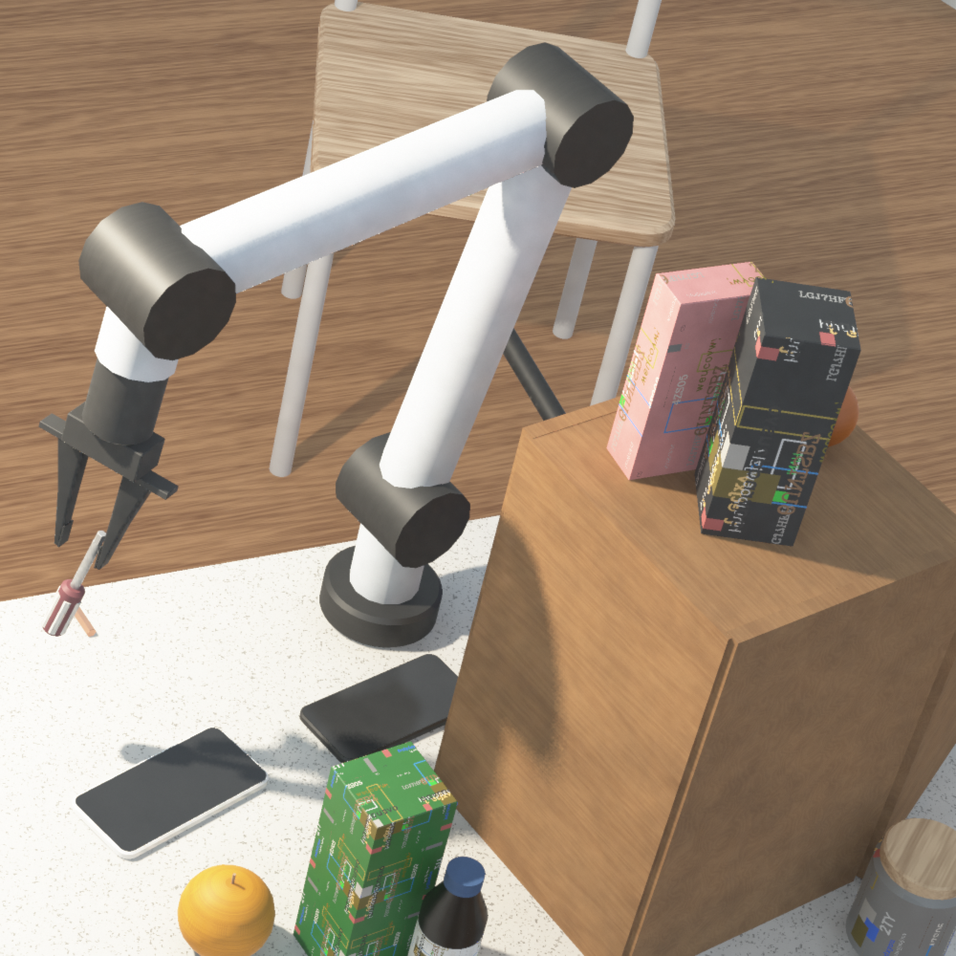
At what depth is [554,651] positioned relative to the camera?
2289mm

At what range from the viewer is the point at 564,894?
237.0 cm

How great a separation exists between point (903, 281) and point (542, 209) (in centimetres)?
204.0

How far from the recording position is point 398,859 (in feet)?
7.254

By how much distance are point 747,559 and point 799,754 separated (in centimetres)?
19.0

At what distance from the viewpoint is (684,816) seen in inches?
87.64

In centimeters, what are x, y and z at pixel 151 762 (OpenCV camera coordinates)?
(-27.1, 23.6, 243.2)

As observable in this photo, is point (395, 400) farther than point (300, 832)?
Yes

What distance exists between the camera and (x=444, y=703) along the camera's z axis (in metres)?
2.552

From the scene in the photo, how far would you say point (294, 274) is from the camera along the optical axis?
13.066 ft

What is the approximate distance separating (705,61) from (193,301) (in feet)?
8.769

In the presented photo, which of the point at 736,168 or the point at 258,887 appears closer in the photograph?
the point at 258,887

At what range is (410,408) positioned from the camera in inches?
97.99

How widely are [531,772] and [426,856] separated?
16.3cm

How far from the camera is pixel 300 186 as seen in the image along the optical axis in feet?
7.287

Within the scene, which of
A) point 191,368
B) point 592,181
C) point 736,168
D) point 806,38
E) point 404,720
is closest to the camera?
point 592,181

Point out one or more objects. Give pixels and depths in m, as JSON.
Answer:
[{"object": "phone", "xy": [169, 793], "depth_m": 2.409}]

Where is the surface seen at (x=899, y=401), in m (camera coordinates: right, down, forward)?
(0.589, -0.108, 4.097)
